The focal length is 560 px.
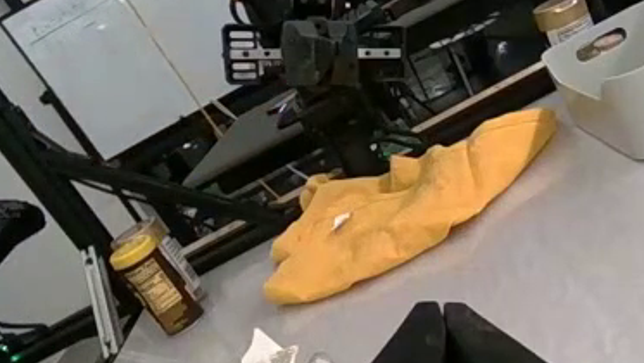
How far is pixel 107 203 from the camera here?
829mm

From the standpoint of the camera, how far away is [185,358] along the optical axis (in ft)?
1.92

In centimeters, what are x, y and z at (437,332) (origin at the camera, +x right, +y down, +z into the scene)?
(1.8, 2.4, 8.6)

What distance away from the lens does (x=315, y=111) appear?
70.5 centimetres

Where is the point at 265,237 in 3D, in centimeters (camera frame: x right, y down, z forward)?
(-7.7, 8.0, 80.2)

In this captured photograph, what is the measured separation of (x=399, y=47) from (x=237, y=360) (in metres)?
0.35

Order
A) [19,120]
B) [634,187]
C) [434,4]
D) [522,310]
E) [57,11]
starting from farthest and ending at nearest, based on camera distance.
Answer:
[57,11], [434,4], [19,120], [634,187], [522,310]

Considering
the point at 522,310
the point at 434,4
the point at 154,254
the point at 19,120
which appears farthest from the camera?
the point at 434,4

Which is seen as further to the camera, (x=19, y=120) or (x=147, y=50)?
(x=147, y=50)

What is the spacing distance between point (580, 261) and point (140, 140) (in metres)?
2.09

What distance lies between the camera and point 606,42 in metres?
0.59

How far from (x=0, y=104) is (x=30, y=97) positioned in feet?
6.33

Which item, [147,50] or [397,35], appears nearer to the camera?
[397,35]

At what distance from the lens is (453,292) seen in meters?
0.43

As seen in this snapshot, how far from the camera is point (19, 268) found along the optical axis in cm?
217.5

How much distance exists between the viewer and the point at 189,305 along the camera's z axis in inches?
26.01

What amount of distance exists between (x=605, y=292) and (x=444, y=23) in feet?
2.81

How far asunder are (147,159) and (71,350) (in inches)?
61.33

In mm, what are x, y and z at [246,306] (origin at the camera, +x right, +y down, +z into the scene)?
(-82, 139, 623)

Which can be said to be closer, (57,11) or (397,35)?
(397,35)

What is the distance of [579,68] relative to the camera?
1.954 ft

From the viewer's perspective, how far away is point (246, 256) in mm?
782

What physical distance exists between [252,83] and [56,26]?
1.89 meters
